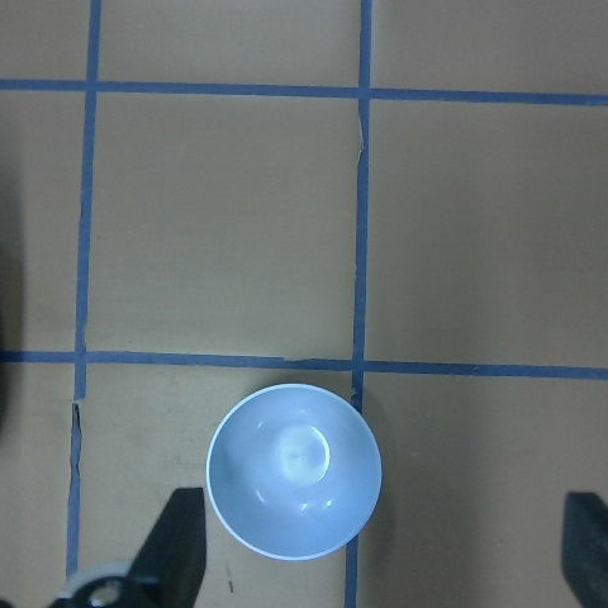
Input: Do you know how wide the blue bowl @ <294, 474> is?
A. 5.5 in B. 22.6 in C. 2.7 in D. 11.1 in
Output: A.
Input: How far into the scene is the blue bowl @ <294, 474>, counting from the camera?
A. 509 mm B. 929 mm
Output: A.
